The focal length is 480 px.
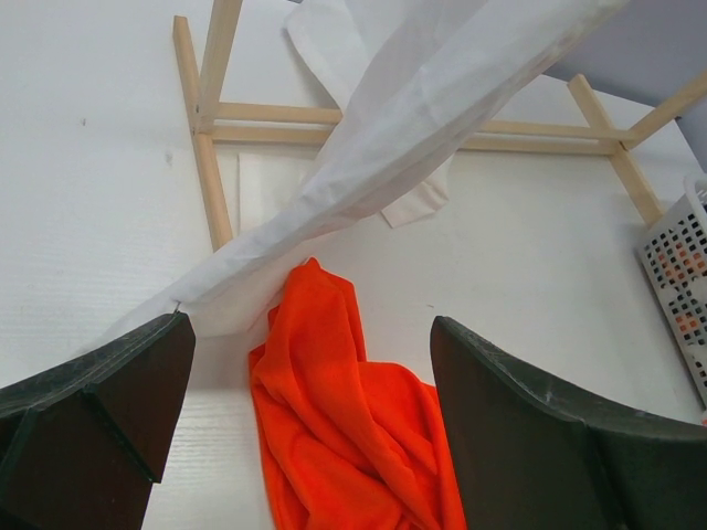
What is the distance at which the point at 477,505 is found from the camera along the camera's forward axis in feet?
0.335

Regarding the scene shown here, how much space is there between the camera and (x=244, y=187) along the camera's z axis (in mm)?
421

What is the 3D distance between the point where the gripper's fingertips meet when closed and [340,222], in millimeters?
67

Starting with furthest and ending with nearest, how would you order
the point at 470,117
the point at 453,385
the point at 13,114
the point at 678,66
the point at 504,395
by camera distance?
the point at 678,66, the point at 13,114, the point at 470,117, the point at 453,385, the point at 504,395

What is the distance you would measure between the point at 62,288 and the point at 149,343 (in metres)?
0.261

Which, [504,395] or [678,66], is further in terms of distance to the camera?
[678,66]

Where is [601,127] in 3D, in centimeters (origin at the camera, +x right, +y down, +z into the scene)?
(36.1, -20.1, 72.0)

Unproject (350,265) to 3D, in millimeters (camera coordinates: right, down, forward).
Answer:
(-4, 1, 435)

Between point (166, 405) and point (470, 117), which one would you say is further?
point (470, 117)

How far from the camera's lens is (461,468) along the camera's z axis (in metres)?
0.114

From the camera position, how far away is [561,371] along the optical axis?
48.5 centimetres

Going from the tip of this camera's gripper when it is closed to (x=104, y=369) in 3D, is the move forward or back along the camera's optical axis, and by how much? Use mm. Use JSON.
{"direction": "back", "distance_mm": 56}

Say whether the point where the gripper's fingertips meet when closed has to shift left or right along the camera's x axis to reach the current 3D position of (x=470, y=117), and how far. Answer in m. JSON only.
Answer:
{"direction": "right", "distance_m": 0.052}

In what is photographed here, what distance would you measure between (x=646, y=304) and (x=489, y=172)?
24.6 centimetres

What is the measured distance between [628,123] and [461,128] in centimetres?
77.0

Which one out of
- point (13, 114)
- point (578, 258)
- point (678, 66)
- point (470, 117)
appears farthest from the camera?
point (678, 66)

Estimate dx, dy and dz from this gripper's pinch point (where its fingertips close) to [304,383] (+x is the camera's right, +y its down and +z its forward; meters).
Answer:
(-0.021, 0.065, 0.184)

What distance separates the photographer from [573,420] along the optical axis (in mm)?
70

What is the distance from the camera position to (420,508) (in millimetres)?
326

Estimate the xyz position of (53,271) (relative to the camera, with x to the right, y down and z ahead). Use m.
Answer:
(-0.213, 0.004, 0.324)

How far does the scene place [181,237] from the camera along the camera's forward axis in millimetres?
377

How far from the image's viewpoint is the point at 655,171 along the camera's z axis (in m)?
0.754

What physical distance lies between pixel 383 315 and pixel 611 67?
646 millimetres

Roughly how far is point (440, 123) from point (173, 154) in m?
0.316

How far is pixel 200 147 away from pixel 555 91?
570 millimetres

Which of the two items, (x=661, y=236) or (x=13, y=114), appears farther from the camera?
(x=661, y=236)

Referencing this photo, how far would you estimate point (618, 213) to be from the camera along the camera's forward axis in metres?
0.652
